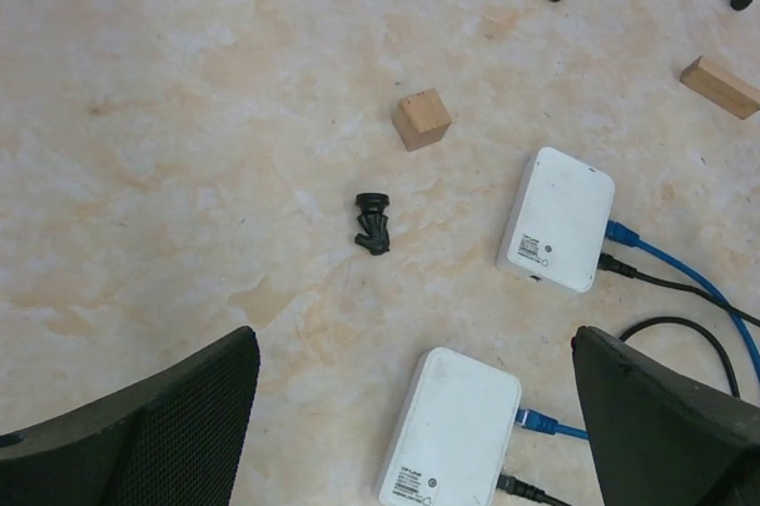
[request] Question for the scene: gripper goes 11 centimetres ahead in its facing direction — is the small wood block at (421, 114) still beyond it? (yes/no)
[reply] Yes
